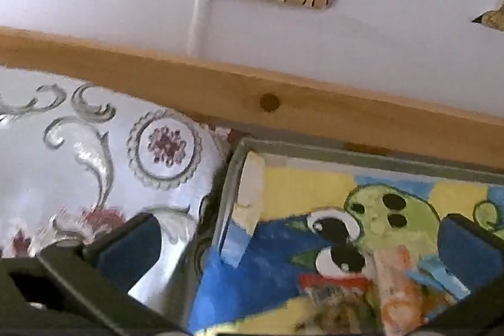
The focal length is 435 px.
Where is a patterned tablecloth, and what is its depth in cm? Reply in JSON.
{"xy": [5, 151], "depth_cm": 26.2}
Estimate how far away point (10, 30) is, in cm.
40.2
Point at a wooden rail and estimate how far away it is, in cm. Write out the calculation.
Location: (274, 86)
Edge pixels: (271, 130), (283, 73)
Size in pixels = sqrt((283 - 271)^2 + (130 - 73)^2) = 58 px
Real size ≈ 5.7 cm
Depth = focal length * real size / size in pixels = 435 * 5.7 / 58 = 42.8 cm
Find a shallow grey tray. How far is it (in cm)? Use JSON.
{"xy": [233, 192], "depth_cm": 37.8}
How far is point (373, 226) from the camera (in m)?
0.400
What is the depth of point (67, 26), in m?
0.454
